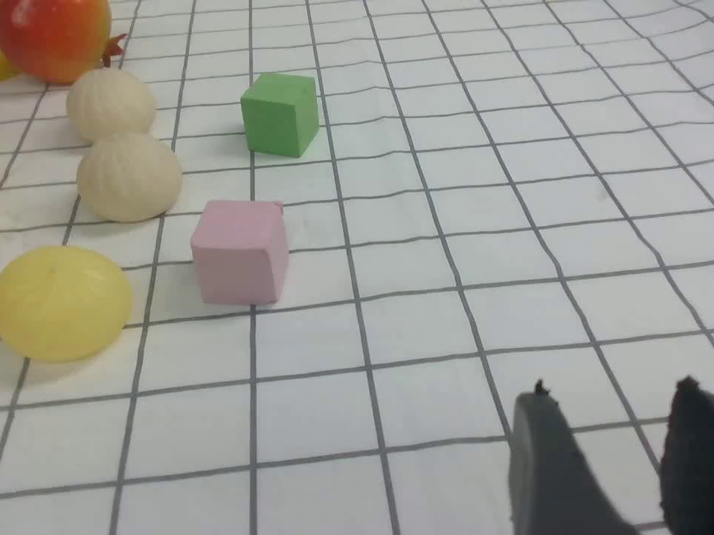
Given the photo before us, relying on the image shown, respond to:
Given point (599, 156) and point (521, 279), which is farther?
point (599, 156)

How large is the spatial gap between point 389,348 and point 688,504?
18.7 cm

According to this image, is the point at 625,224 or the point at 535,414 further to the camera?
the point at 625,224

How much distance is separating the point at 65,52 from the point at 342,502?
1.198 feet

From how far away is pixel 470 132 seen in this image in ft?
1.35

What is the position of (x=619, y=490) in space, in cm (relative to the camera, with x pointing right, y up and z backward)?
(9.0, -7.7, -23.4)

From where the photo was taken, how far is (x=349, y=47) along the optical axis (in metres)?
0.51

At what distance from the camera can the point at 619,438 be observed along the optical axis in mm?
250

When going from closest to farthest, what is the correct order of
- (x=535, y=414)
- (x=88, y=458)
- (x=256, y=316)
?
(x=535, y=414), (x=88, y=458), (x=256, y=316)

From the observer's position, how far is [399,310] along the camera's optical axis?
30.3cm

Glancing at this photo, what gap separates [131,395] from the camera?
0.890ft

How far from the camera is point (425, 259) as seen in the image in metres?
0.33

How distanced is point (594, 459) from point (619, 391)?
35mm

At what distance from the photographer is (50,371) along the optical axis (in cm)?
28.2

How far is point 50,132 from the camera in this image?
0.43 m

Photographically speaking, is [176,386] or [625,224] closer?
[176,386]

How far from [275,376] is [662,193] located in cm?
22.7

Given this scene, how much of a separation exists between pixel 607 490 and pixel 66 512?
0.19 meters

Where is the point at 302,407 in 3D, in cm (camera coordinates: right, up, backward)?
(-2.2, -5.5, -26.4)

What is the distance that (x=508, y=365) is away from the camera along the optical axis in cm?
27.7

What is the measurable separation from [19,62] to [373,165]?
10.18 inches

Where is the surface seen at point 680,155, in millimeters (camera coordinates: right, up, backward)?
(181, 63, -384)

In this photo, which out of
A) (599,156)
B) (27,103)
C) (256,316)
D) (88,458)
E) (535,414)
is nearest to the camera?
(535,414)
